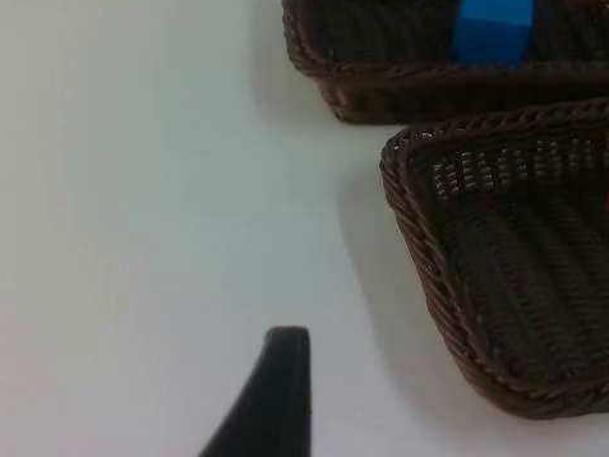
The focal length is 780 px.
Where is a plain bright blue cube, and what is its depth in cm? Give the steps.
Position in the image: (493, 26)
Edges: (457, 18), (531, 26)
Span in the image = √((531 − 457)² + (26 − 18)²) = 74 px
Actual span ≈ 5.0 cm
Depth = focal length × actual span ÷ span in the image = 780 × 5.0 ÷ 74 = 52.7 cm
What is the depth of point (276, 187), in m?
0.54
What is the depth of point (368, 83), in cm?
51.0
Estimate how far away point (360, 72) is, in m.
0.51
